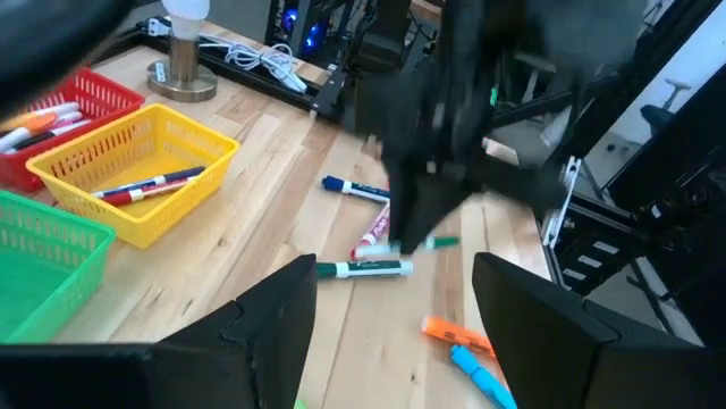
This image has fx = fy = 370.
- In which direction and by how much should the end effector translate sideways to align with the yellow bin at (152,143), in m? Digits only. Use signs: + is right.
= -0.260
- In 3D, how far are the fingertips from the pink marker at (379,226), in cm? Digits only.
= 34.7
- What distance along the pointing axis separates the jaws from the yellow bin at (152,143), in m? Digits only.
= 0.330
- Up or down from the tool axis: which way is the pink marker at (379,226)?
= down
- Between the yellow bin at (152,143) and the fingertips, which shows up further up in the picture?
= the yellow bin at (152,143)
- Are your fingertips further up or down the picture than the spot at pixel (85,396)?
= up
